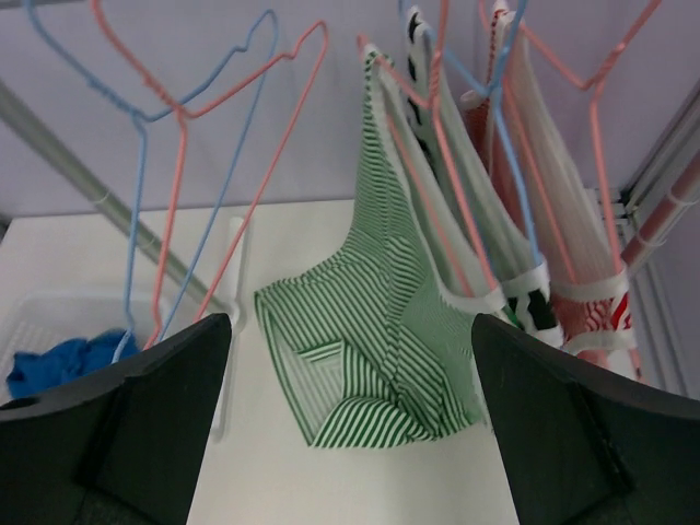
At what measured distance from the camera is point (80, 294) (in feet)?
2.052

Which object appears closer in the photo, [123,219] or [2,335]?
[123,219]

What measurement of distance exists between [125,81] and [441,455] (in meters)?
0.635

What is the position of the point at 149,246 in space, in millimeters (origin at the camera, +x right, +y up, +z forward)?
(-220, 22, 457)

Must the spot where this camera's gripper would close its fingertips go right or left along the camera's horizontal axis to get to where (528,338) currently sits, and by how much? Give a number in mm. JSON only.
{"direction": "right", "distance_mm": 49}

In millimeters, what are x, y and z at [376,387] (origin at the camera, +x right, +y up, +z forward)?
(31, -165, 588)

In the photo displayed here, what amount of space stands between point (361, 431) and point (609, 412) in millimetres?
526

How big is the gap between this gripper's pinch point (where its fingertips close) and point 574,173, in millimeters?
244

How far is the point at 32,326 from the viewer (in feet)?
2.121

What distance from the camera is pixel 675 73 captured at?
519 millimetres

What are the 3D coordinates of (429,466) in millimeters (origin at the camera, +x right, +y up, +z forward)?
(97, -257, 550)

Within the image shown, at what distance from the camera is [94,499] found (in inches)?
2.84

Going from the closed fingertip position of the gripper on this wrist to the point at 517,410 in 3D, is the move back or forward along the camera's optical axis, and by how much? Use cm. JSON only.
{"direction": "back", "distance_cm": 4.1}

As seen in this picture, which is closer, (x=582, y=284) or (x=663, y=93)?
(x=582, y=284)

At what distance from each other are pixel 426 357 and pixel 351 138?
1.088 ft

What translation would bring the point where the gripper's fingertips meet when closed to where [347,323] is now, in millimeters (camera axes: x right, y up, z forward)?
(-9, -65, 498)

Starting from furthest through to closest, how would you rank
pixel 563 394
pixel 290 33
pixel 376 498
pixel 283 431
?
1. pixel 283 431
2. pixel 376 498
3. pixel 290 33
4. pixel 563 394

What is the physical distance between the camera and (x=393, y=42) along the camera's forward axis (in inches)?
19.12

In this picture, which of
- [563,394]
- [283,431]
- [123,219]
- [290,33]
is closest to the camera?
[563,394]

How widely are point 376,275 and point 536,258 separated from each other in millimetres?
389

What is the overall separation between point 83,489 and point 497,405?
101 millimetres

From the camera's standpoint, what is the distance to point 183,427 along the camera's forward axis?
109mm

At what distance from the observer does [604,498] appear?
2.83 inches

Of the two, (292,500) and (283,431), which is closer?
(292,500)

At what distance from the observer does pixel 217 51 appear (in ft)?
1.660

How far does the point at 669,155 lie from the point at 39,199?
106.7 cm

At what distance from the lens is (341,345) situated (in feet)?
2.058
